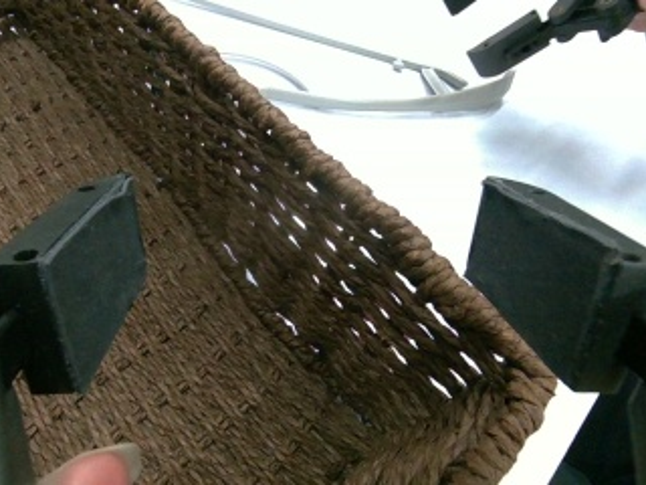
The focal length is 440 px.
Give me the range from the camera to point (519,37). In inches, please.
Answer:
It's 10 inches away.
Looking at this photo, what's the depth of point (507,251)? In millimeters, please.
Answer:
Roughly 97 millimeters.
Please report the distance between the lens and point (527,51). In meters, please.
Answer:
Maybe 0.27 meters.
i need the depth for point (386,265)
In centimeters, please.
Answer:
It's about 14 centimeters away.
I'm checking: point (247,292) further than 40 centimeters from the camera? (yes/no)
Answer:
No
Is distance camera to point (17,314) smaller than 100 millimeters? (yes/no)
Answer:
Yes
